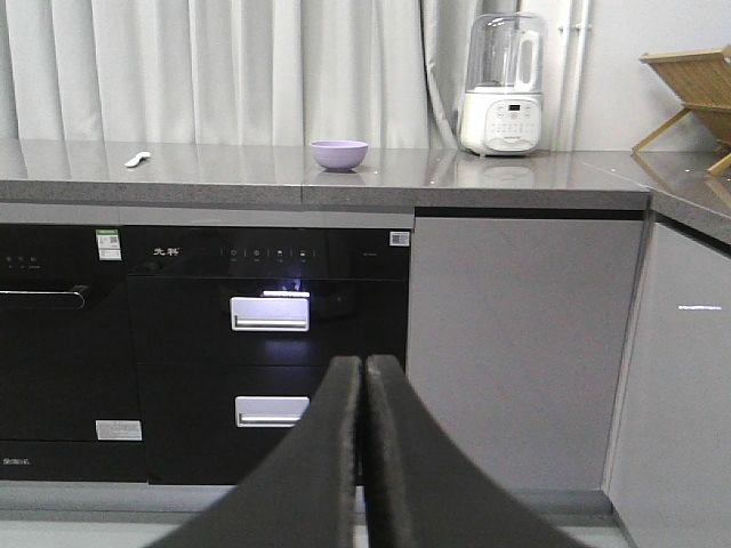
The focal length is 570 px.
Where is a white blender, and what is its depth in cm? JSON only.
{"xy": [504, 97], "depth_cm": 149.4}
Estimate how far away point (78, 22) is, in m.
1.640
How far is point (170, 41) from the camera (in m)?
1.651
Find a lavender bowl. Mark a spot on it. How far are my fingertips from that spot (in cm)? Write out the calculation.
Where the fingertips would meet: pixel (366, 398), depth: about 12.0 cm
Lavender bowl: pixel (334, 154), depth: about 124.2 cm
Ahead = object depth - fingertip depth = 124.2 - 12.0 = 112.2 cm
Right of the fingertips: about -7.0 cm
Down from the fingertips: about -25.1 cm
Straight-line distance = sqrt(ahead^2 + right^2 + down^2) = sqrt(112.2^2 + (-7.0)^2 + (-25.1)^2) = 115.2 cm
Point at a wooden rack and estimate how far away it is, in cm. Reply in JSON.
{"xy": [699, 74], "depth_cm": 141.3}
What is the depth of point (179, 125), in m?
1.730
